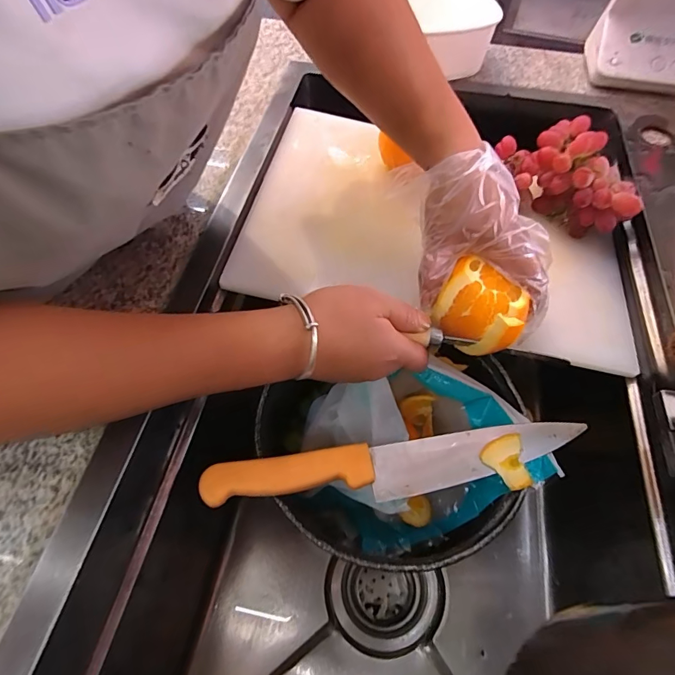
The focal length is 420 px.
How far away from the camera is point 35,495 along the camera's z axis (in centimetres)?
25.4

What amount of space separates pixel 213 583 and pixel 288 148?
44.4cm

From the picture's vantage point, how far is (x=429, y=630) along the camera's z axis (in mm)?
390

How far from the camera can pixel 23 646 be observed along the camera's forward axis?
8.29 inches

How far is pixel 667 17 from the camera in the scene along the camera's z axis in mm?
454

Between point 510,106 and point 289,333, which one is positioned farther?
point 510,106

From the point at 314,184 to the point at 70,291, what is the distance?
0.239 m

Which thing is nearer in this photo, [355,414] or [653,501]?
[653,501]

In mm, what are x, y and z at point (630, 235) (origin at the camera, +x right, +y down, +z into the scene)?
(278, -95, 388)

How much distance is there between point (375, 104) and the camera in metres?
0.323

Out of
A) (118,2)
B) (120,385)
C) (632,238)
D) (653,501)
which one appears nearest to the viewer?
(118,2)

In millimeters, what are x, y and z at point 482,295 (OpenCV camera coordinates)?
(103, -29, 291)

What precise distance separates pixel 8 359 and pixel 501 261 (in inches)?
11.79

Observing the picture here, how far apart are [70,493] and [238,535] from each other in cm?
21.7

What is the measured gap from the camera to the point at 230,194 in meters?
0.390

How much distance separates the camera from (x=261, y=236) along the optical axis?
383 mm

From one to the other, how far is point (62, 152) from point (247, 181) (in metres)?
0.241

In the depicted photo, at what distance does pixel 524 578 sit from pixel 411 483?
20.8 centimetres

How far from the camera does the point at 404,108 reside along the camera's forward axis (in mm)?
304

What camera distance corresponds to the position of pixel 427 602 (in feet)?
1.334

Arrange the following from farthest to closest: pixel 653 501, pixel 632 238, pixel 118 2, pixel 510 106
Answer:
pixel 510 106 → pixel 632 238 → pixel 653 501 → pixel 118 2

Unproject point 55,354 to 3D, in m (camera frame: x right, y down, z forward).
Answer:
(-0.144, 0.009, 0.223)
